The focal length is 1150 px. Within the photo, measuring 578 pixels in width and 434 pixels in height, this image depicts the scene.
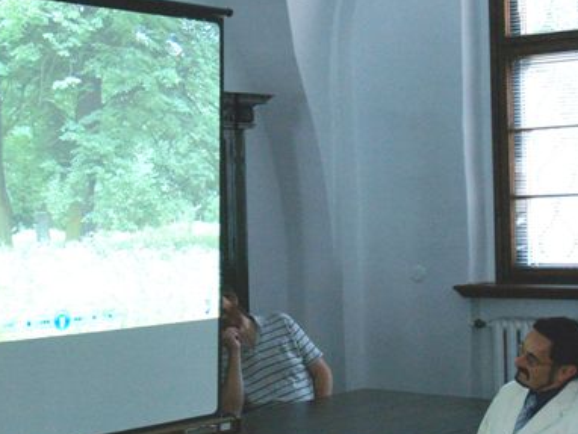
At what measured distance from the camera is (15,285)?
3516mm

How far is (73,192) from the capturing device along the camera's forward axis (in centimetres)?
372

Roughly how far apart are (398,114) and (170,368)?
2.96m

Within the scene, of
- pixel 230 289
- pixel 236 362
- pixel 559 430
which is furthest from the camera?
pixel 230 289

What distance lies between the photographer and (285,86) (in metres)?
6.45

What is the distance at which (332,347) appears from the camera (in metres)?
6.67

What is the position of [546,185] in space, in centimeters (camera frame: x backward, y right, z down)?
(-623, 139, -17)

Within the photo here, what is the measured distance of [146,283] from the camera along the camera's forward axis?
393 centimetres

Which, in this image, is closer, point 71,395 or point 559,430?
point 559,430

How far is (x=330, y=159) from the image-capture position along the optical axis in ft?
21.6

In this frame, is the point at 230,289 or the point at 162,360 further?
the point at 230,289

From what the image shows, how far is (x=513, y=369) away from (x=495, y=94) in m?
1.50

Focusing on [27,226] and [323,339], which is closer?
[27,226]

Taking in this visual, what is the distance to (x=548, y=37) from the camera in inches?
242

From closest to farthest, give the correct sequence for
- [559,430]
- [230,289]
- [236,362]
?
[559,430], [236,362], [230,289]

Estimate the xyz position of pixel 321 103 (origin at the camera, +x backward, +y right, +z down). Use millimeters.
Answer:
(-6528, 184, -641)

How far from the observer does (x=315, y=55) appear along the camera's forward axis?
6.46 m

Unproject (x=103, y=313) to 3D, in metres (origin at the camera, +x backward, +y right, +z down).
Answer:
(-3.77, -0.61, 0.32)

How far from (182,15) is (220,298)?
103cm

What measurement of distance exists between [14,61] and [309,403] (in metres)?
1.88

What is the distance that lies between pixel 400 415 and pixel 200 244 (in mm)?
1002

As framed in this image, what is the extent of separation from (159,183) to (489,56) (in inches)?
113

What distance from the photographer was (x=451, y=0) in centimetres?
630
